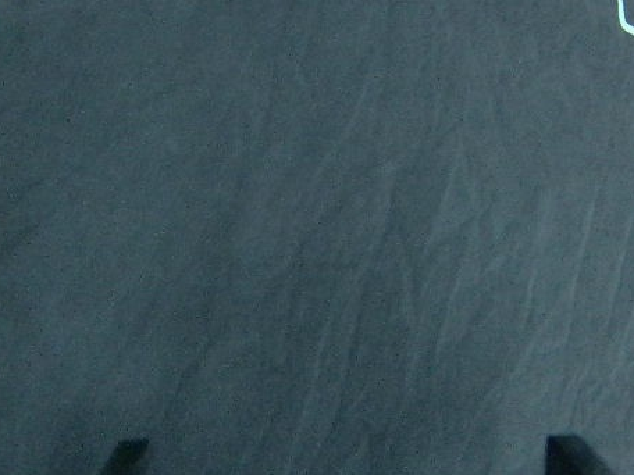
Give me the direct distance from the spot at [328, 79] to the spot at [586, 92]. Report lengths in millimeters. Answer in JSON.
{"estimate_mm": 154}
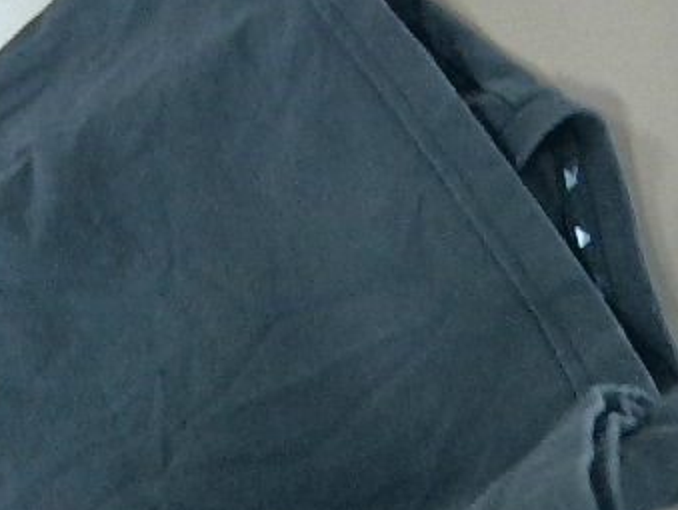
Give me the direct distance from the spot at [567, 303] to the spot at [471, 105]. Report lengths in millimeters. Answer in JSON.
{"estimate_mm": 83}
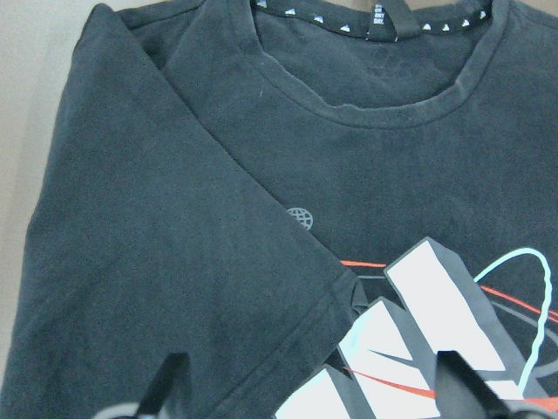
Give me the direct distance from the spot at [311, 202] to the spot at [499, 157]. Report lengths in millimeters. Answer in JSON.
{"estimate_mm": 142}
